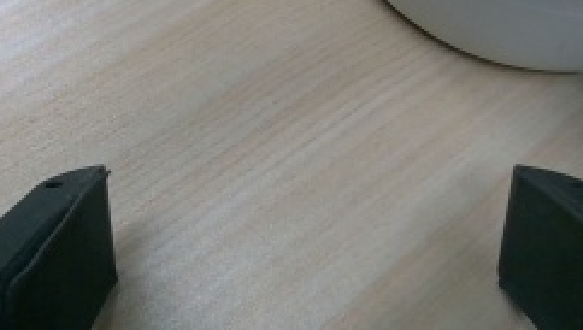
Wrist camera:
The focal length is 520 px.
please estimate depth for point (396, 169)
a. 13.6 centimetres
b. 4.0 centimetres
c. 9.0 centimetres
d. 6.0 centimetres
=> a. 13.6 centimetres
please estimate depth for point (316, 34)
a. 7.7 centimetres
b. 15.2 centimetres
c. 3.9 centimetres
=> b. 15.2 centimetres
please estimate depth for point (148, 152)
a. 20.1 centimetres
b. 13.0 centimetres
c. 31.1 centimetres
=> b. 13.0 centimetres
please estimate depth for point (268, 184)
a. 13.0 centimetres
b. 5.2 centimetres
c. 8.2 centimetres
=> a. 13.0 centimetres
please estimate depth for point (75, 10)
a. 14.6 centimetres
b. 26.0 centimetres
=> a. 14.6 centimetres
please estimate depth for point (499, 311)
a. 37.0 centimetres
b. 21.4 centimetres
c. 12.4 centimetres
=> c. 12.4 centimetres
